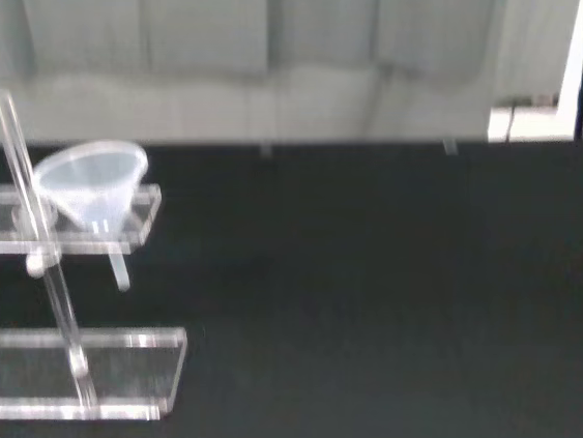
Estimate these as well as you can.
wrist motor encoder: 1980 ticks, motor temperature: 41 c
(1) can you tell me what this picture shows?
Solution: a slightly blurry view of a clear plastic funnel held in a transparent rack on the left of a black surface, with a grey background behind it.
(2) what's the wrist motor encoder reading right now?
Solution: the wrist motor encoder reads 1980 ticks.
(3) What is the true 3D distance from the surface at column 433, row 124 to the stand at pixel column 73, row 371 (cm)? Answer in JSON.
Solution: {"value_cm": 101.2}
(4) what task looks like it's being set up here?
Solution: maybe pouring or filtering a liquid
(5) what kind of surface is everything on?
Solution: a plain black tabletop
